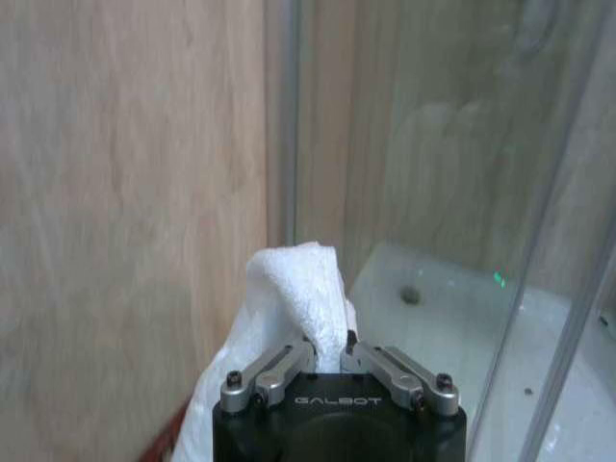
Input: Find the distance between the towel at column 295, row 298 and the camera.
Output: 164 mm
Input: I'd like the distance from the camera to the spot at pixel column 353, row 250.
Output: 481 mm
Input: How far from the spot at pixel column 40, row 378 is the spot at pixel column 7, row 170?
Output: 130 mm
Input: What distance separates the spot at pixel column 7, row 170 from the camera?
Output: 214 mm
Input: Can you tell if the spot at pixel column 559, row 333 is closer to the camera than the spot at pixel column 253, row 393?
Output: No
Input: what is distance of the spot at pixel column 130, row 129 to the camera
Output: 284 mm
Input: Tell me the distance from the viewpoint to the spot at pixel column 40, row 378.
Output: 255 mm
